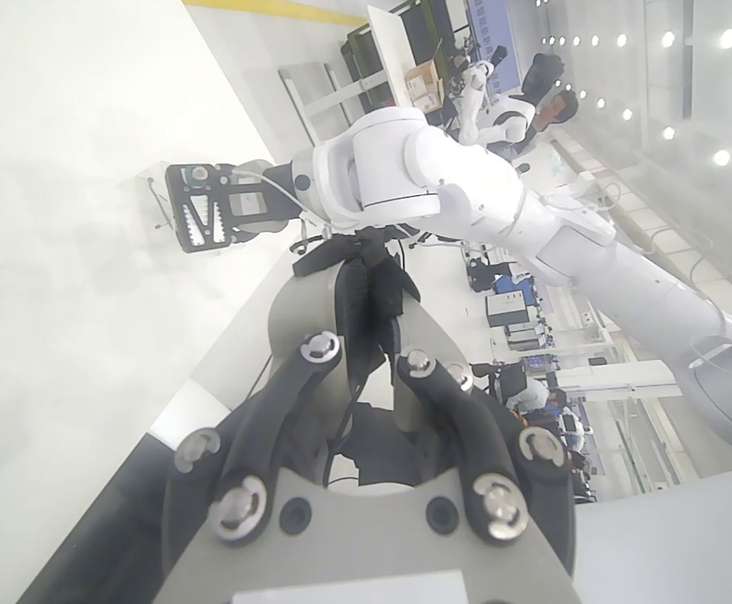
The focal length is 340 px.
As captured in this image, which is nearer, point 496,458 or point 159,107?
point 496,458

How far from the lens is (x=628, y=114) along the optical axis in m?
5.152

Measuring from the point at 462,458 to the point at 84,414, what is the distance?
0.349 meters

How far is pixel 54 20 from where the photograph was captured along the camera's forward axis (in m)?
0.315

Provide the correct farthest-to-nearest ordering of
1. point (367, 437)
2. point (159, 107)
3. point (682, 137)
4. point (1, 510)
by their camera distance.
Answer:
point (682, 137) > point (367, 437) > point (159, 107) > point (1, 510)

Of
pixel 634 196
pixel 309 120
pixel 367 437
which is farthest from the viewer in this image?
pixel 634 196

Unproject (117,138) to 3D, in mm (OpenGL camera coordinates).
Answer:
(-259, 173, -354)

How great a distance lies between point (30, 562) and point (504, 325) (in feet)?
16.957

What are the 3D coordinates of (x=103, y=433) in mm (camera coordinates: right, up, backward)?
(-225, -110, -316)

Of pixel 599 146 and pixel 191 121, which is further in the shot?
pixel 599 146

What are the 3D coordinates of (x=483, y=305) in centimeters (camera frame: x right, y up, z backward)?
(170.1, -1.9, -488.4)

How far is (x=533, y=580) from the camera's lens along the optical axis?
5.7 centimetres

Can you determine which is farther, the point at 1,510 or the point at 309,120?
the point at 309,120

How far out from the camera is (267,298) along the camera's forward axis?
145.4 centimetres

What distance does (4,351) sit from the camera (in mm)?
266

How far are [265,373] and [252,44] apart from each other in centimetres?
158.3

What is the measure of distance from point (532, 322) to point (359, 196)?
205.05 inches

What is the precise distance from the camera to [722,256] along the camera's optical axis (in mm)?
4362

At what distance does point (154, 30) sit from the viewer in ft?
1.348

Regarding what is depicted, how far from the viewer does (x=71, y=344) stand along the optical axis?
30.2 cm

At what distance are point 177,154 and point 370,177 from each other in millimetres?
272

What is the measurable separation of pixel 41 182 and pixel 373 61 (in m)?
2.894

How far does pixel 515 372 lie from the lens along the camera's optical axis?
3539 millimetres
